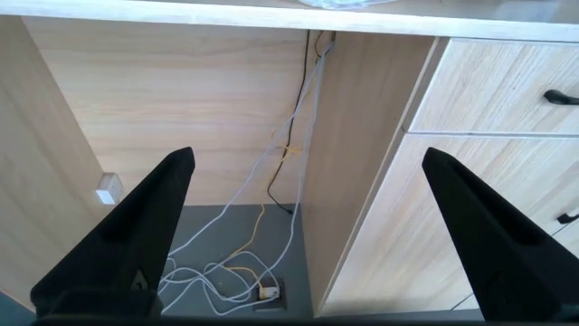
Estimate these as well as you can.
At what distance from the camera does pixel (x=74, y=197) appear? Reply in plain English. The z-distance from the camera to pixel (x=74, y=197) is 89.7 cm.
depth from camera for pixel (x=23, y=204)
Reply in plain English. The camera's distance to pixel (x=23, y=204) comes out to 72.1 cm.
More than 170 cm between the camera and pixel (x=47, y=132)? No.
Estimate depth: pixel (x=293, y=285). Reply in plain English. Along the camera's viewing axis, pixel (x=293, y=285) is 105.8 cm out.
Judge whether pixel (x=247, y=59) lies more than 200 cm away from the camera. No.
Which is farther from the spot the photo was taken from, pixel (x=301, y=42) or pixel (x=218, y=256)? Reply in plain English. In this photo, of pixel (x=301, y=42) and pixel (x=218, y=256), the more distant one is pixel (x=218, y=256).
